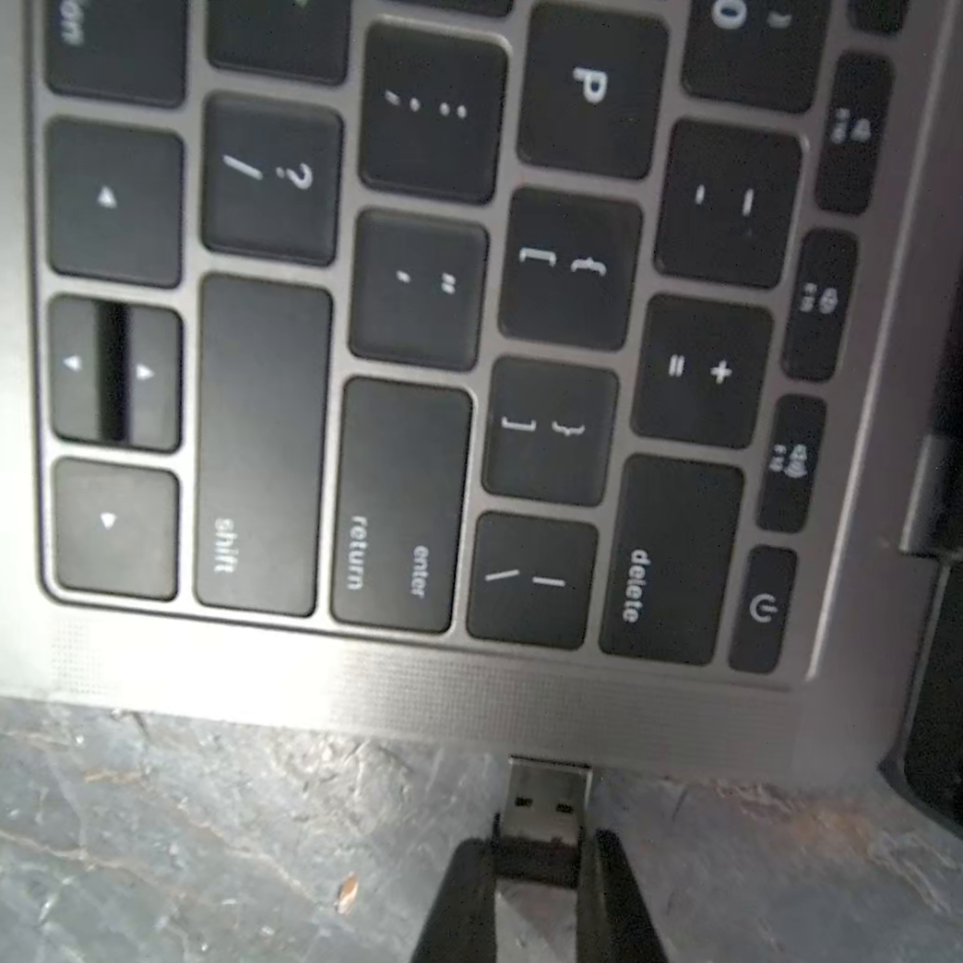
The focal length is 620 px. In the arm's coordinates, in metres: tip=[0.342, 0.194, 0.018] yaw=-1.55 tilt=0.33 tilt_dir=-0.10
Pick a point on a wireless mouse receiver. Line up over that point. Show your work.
Wireless mouse receiver: pixel (549, 802)
Going straight down, the gripper lands at: (538, 885)
Gap right in the picture ≈ 0.002 m
Gap up in the picture ≈ 0.011 m
Picture right, in the arm's axes = (cos(yaw), sin(yaw)) = (cos(-1.55), sin(-1.55)) = (0.021, -1.000)
Picture up, in the arm's axes = (-sin(yaw), cos(yaw)) = (1.000, 0.021)
Move = gap right × picture right + gap up × picture up = 0.002 × (0.021, -1.000) + 0.011 × (1.000, 0.021) = (0.011, -0.002) m
New position = tip + move = (0.342, 0.194) + (0.011, -0.002) = (0.353, 0.192) m
Length of the move = √(0.011² + (-0.002)²) = 0.011 m
Lined up to begin with (within 0.02 m)? 0.011 < 0.02, so yes
